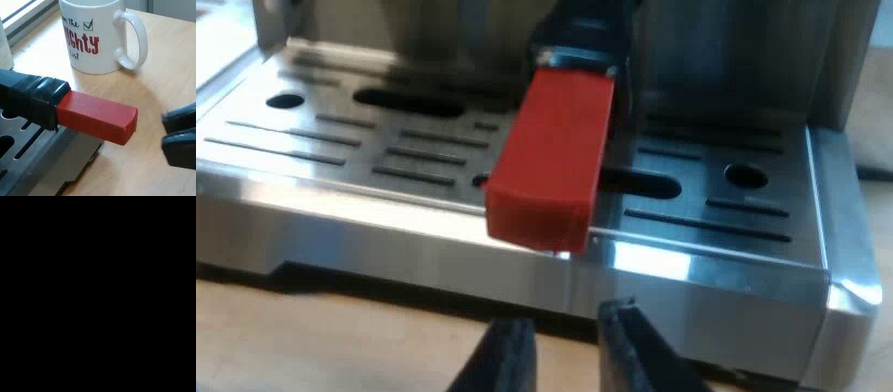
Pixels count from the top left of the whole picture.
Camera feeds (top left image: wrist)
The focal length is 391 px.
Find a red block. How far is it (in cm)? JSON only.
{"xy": [97, 116], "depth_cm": 23.1}
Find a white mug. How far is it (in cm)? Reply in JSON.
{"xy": [94, 27], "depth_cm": 47.3}
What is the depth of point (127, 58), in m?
0.52
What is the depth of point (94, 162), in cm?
41.1
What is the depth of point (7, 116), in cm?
38.0
